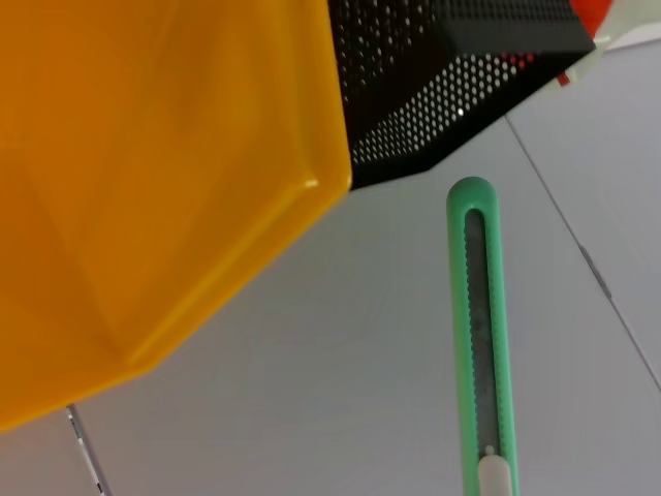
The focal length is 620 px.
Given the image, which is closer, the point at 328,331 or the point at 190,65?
the point at 190,65

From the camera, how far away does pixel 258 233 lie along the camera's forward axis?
0.524 feet

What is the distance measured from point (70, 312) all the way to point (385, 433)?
200 millimetres

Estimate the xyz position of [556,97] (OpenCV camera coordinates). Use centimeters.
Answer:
(20.2, -14.0, 58.2)

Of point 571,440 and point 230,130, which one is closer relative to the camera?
point 230,130

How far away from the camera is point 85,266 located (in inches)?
10.80

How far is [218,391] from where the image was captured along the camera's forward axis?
0.346m

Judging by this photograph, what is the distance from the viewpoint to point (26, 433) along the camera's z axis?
0.298 meters

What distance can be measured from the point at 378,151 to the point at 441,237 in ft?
0.852

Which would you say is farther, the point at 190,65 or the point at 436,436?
the point at 436,436

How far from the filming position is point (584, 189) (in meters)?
0.550

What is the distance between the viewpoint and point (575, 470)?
43.5cm

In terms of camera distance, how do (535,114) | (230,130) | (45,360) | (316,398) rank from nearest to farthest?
(230,130) → (45,360) → (316,398) → (535,114)

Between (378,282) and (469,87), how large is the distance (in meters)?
0.238

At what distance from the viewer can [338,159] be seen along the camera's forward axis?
13.4cm

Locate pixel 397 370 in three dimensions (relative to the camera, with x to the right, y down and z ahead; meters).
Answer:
(0.038, 0.077, 0.400)

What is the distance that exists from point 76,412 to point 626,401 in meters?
0.388

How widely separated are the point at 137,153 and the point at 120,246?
5.2 cm

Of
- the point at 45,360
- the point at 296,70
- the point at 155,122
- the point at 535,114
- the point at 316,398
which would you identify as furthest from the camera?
the point at 535,114

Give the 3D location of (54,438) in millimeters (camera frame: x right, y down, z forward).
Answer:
(-136, 91, 303)

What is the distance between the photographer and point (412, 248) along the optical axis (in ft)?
1.449

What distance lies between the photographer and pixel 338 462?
0.362m

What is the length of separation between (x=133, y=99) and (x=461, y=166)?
345mm
